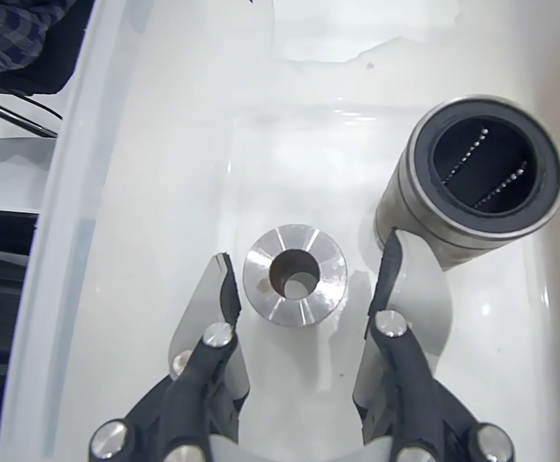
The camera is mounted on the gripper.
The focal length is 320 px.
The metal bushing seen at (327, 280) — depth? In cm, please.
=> 10.9 centimetres
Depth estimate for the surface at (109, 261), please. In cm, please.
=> 16.8 centimetres
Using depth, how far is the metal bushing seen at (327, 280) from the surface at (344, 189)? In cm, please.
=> 7.6 centimetres
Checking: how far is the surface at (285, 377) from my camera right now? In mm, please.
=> 148 millimetres
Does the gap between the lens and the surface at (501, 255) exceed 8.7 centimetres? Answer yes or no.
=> Yes
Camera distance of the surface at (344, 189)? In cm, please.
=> 17.2 centimetres
